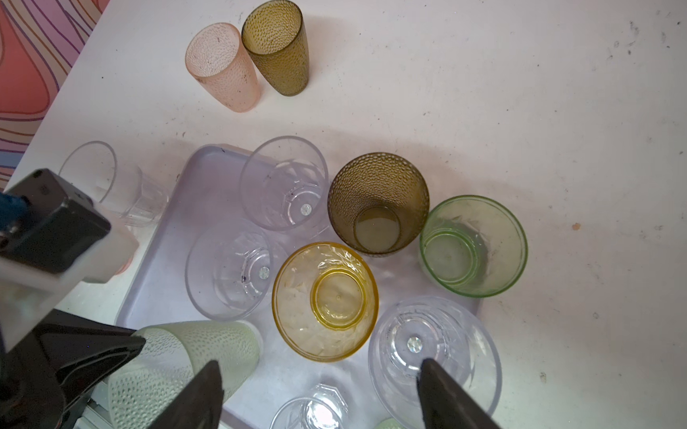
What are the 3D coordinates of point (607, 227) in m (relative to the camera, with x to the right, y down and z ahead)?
(0.247, 0.012, 0.282)

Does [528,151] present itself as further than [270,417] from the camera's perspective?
Yes

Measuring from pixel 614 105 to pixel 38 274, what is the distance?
477mm

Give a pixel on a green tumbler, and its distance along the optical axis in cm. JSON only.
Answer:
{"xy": [471, 245], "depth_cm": 28.1}

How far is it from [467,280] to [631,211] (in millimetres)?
163

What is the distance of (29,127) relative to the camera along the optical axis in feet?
1.476

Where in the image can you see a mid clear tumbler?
(229, 269)

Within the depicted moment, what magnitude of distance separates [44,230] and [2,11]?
0.620 metres

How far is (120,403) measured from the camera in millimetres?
174

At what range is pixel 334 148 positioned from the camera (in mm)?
339

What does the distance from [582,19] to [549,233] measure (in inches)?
9.51

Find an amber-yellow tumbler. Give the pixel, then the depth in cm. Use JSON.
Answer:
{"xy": [324, 303], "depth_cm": 28.5}

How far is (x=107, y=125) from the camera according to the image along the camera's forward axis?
0.401m

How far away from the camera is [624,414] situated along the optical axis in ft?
0.798

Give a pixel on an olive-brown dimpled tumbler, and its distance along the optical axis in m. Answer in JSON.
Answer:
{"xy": [377, 203], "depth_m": 0.302}

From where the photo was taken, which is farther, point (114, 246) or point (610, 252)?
point (610, 252)

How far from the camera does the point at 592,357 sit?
0.256 meters

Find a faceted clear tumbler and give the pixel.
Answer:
(309, 422)

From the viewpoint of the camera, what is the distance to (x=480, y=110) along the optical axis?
12.91 inches

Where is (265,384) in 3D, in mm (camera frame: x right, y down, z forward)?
(-85, 171, 275)

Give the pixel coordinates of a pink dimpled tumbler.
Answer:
[223, 67]

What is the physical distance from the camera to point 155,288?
316mm
